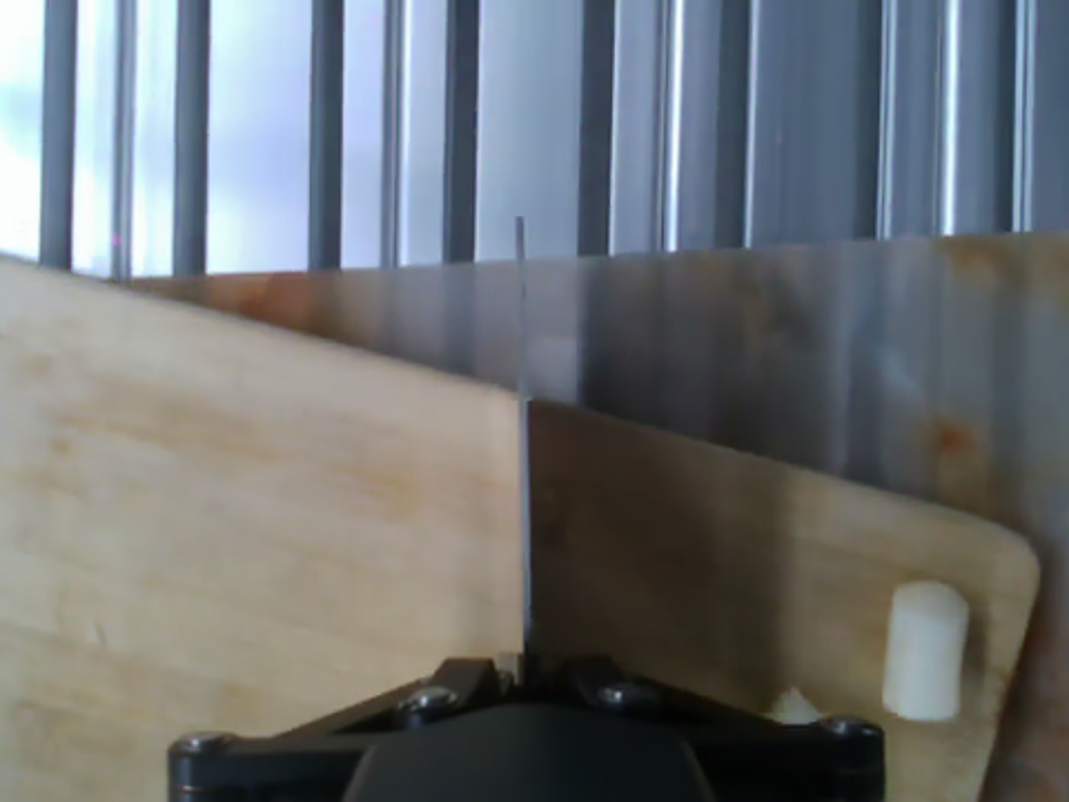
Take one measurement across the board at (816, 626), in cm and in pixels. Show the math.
True size: about 13.3 cm
Endpoints: (537, 549), (1009, 679)
Size in pixels = sqrt((1009 - 537)^2 + (679 - 549)^2) = 490 px
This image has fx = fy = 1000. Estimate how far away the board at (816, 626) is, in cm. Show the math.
Distance = focal length * true size / size in pixels = 1000 * 13.3 / 490 = 27.1 cm
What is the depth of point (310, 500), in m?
0.280
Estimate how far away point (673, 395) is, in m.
0.295
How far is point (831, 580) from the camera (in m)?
0.277
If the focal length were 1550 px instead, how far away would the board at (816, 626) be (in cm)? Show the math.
Distance = focal length * true size / size in pixels = 1550 * 13.3 / 490 = 42.1 cm
